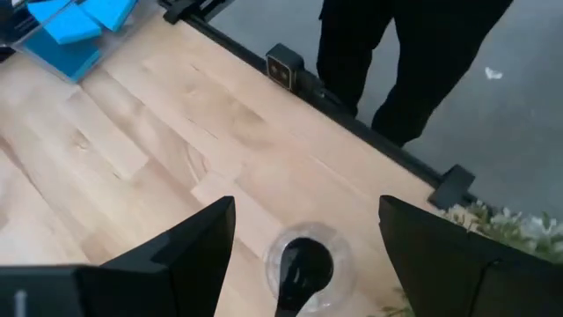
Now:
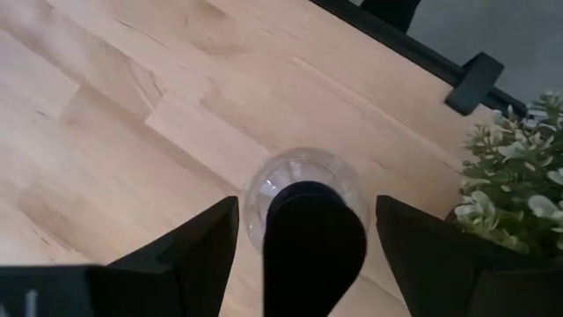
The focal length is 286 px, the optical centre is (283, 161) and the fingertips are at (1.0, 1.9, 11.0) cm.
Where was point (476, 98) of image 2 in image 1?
[453, 199]
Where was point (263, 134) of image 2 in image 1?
[279, 210]
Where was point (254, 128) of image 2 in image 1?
[273, 205]
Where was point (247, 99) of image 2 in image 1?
[270, 182]
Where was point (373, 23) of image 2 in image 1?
[376, 138]
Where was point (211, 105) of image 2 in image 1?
[242, 184]
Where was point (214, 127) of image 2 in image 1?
[242, 201]
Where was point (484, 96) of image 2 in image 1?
[459, 198]
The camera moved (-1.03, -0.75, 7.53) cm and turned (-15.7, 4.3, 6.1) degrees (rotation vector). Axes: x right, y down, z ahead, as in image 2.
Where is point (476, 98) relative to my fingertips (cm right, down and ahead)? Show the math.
Match in image 1: (453, 199)
Lens distortion: small
Corrected for the turn = (453, 199) rotated by (15.7, -4.3, -6.1) degrees = (425, 104)
Parallax in x = 425 − 476 = -51 px
Pixels from centre = 425 − 283 = 142 px
Depth = (focal length × move right − pixels from centre × move ahead) / parallax = (286 × (-1.03) − 142 × 7.53) / (-51) = (-294.58 − 1069.26) / (-51) = -1363.84 / (-51) = 26.7 cm
Right of the camera ≈ 18.2 cm
Down from the camera ≈ -6.0 cm
From the fingertips = (right, down, depth) − fingertips = (18.2, -6.0, 26.7) − (1.0, 1.9, 11.0) = (17.2, -7.9, 15.7) cm
Between the fingers? no
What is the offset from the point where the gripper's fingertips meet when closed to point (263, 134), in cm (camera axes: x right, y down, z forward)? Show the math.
Match in image 1: (279, 210)
Lens distortion: small
Corrected for the turn = (279, 210) rotated by (15.7, -4.3, -6.1) degrees = (259, 132)
Parallax in x = 259 − 263 = -4 px, too small to triangulate
Depth by eye ≈ 27.7 cm
Right of the camera = (x − centre x) × depth / focal length = (263 − 283) × 27.7 / 286 = -1.9 cm
Down from the camera = (y − centre y) × depth / focal length = (134 − 161) × 27.7 / 286 = -2.6 cm
From the fingertips = (right, down, depth) − fingertips = (-1.9, -2.6, 27.7) − (1.0, 1.9, 11.0) = (-2.9, -4.5, 16.7) cm
Between the fingers? no
